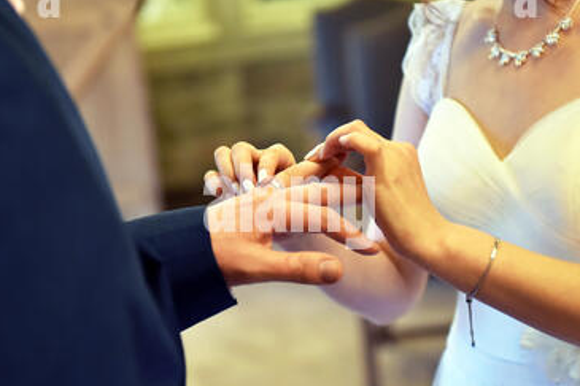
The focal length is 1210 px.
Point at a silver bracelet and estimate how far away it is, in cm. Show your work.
Position in the image: (480, 286)
Edge pixels: (471, 343), (496, 239)
Size in pixels = √((496 - 471)² + (343 - 239)²) = 107 px
Actual size ≈ 12.5 cm
Distance from the camera = focal length · actual size / size in pixels = 1210 · 12.5 / 107 = 141.4 cm
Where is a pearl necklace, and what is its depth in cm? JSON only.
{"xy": [536, 48], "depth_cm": 151.9}
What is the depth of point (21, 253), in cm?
96.9
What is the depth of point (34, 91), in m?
0.98
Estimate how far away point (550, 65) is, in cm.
150.8
